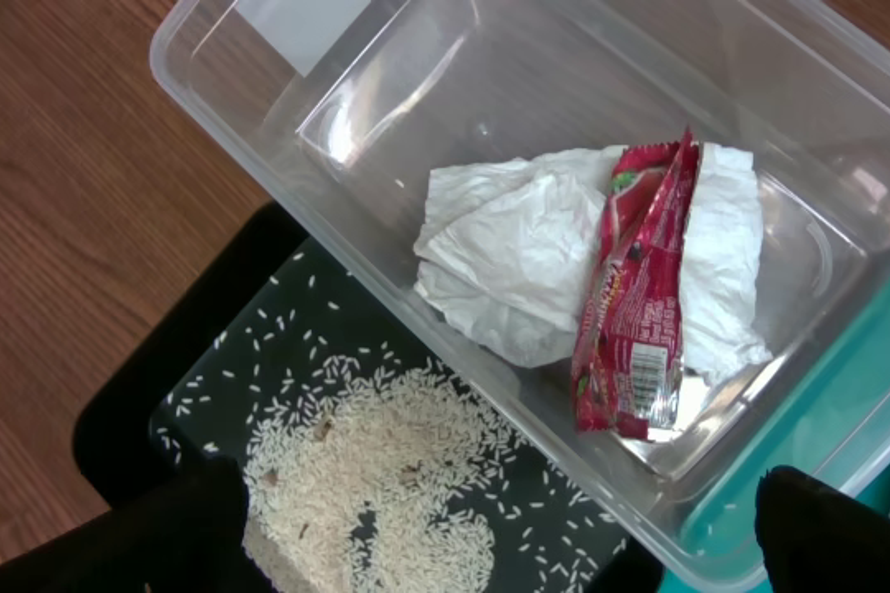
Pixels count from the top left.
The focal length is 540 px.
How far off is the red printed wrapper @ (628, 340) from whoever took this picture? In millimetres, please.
approximately 240 mm

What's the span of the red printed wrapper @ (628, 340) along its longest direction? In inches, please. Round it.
approximately 5 in

